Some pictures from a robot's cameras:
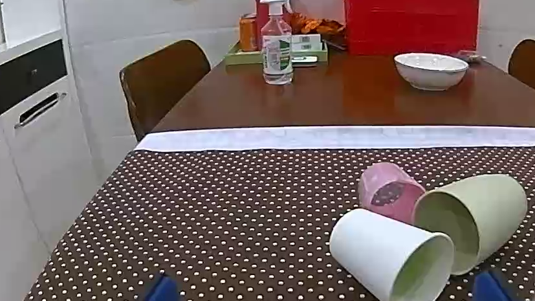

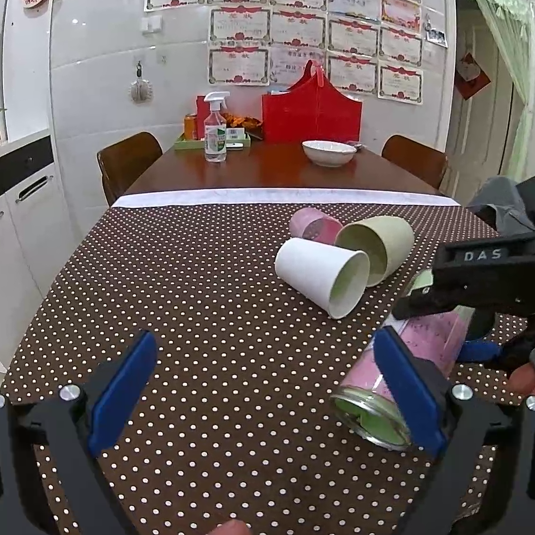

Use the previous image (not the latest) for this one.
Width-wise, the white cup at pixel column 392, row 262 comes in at 63 mm.
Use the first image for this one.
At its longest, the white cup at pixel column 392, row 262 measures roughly 105 mm.
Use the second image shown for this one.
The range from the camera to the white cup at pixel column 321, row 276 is 278 mm.
